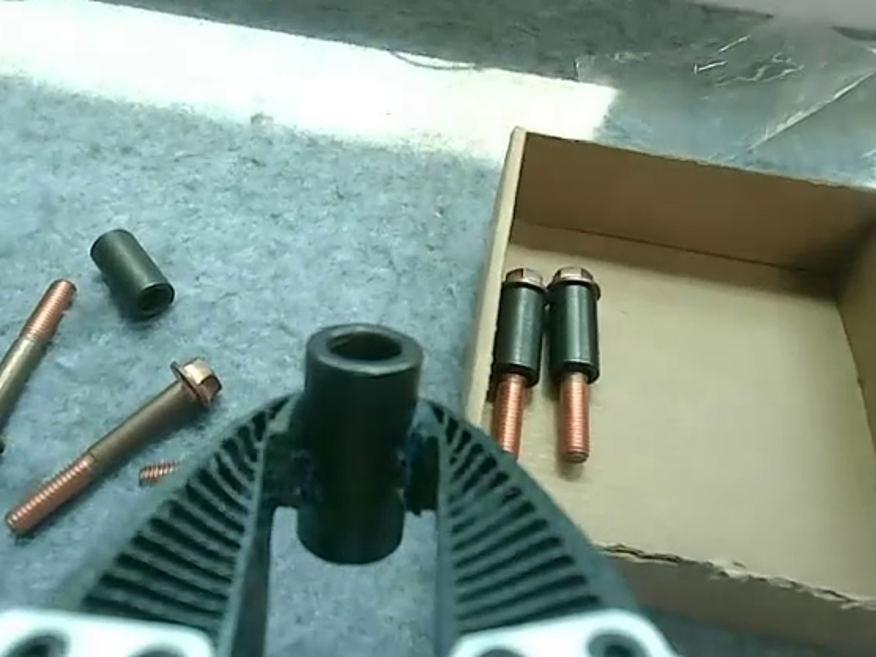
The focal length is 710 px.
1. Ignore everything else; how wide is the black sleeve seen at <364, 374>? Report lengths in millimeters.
16 mm.
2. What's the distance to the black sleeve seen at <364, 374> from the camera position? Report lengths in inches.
4.2 in.
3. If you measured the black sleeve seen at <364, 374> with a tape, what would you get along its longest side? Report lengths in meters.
0.040 m.
